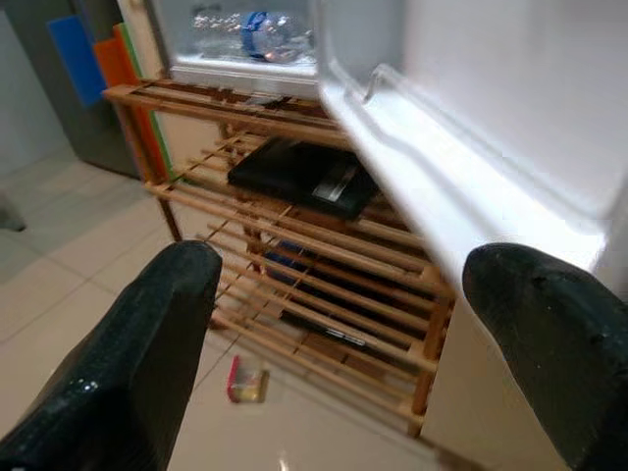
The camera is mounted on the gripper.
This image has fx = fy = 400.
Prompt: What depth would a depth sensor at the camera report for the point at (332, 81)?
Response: 0.343 m

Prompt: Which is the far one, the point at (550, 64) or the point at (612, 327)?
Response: the point at (550, 64)

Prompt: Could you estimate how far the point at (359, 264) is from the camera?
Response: 0.559 m

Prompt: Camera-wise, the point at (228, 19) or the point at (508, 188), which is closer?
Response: the point at (508, 188)

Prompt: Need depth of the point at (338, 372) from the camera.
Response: 0.876 m

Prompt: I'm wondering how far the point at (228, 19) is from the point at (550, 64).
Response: 0.503 m

